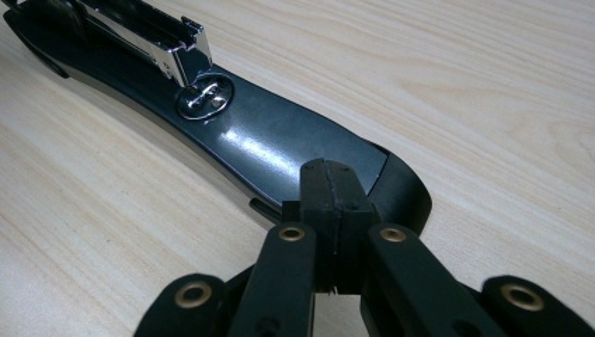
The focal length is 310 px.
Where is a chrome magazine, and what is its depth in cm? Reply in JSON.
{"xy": [153, 38], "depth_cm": 12.2}
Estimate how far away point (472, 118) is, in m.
0.152
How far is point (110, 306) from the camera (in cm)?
10.8
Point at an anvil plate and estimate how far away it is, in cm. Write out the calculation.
Pixel: (204, 98)
Edges: (179, 114), (231, 80)
Span in pixels = √((231 − 179)² + (114 − 80)²) = 62 px
Physical span ≈ 2.7 cm
Depth = focal length × physical span / span in pixels = 310 × 2.7 / 62 = 13.5 cm
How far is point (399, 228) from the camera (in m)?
0.073
